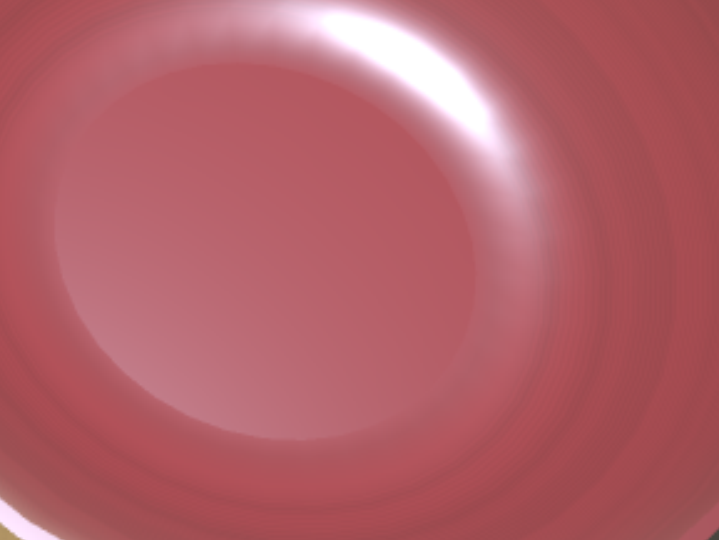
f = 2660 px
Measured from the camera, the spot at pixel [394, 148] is 490 millimeters away.
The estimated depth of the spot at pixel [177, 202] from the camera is 471 millimeters.
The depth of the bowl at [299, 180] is 480 millimeters.
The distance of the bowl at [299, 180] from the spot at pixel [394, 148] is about 21 millimeters.
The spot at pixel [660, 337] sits 469 millimeters from the camera.
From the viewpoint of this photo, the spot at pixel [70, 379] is 447 millimeters away.
